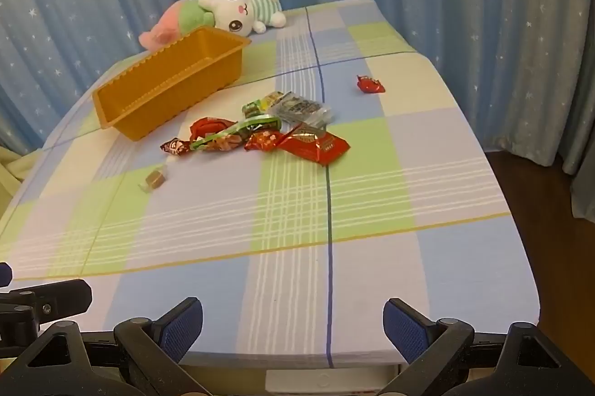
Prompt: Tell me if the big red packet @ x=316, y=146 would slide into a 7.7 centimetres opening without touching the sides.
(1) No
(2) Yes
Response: 2

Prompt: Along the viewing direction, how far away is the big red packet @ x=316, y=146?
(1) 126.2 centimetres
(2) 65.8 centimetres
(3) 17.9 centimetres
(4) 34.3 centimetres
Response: 4

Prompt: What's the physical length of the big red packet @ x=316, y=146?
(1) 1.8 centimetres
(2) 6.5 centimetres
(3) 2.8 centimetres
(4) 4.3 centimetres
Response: 2

